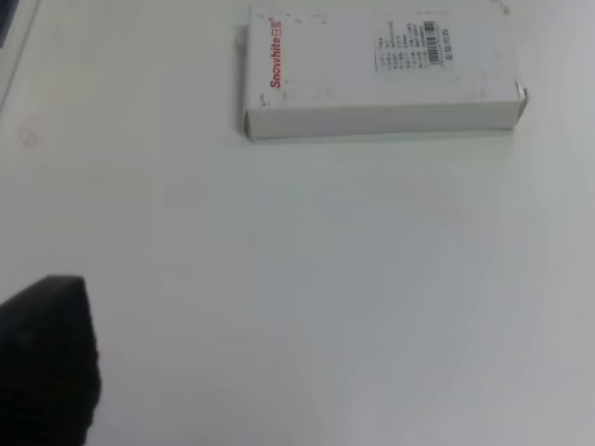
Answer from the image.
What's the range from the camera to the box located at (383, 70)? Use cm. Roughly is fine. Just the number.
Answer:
44
